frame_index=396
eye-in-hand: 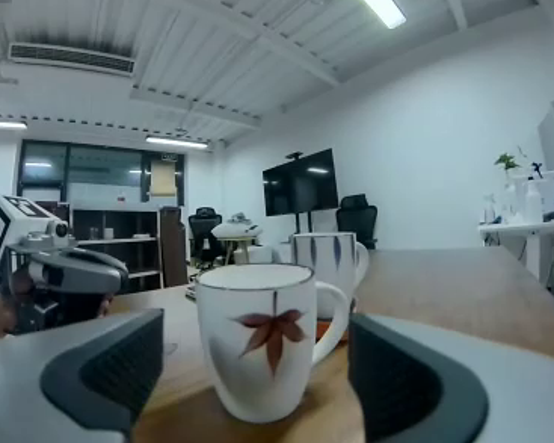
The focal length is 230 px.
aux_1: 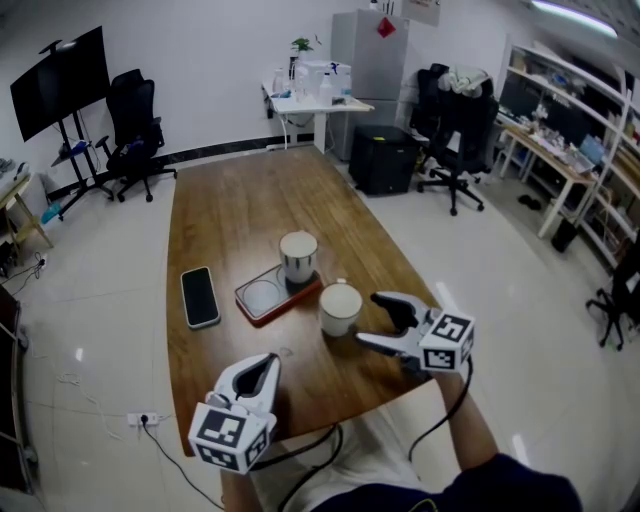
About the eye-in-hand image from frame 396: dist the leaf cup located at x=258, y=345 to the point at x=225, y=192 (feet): 17.0
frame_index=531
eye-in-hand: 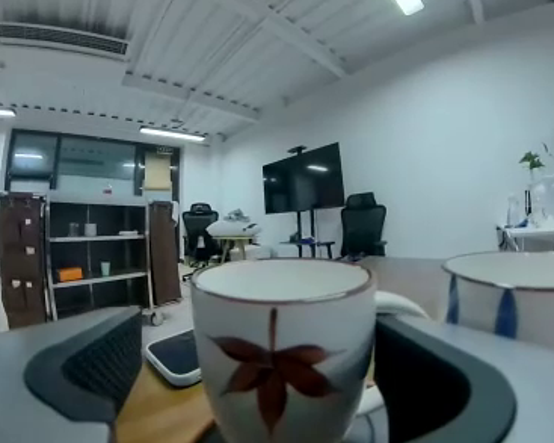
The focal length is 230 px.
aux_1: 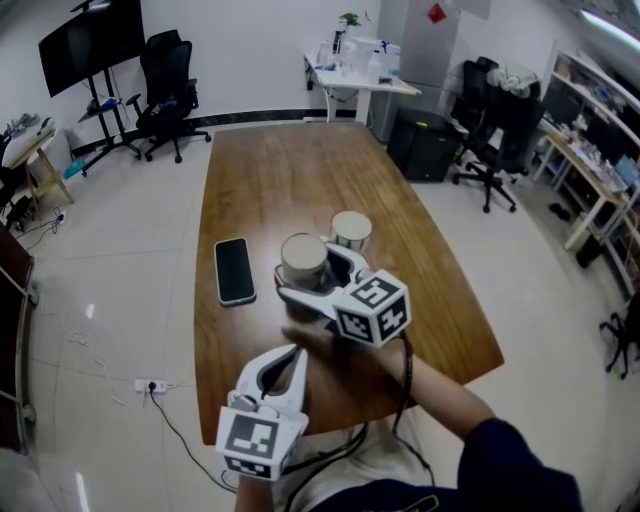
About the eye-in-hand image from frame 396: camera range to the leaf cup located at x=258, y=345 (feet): 0.4
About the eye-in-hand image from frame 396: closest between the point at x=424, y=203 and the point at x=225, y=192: point at x=424, y=203
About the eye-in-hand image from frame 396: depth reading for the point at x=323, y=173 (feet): 8.7
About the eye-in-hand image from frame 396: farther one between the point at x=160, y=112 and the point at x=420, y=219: point at x=160, y=112
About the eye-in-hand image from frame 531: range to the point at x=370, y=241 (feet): 7.5
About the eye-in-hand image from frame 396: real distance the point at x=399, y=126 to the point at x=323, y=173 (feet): 3.4
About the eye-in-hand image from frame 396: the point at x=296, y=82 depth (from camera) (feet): 10.1
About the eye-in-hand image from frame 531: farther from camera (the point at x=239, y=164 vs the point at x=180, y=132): point at x=239, y=164
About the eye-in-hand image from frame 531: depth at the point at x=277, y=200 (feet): 10.2
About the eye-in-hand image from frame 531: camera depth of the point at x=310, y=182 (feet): 8.8
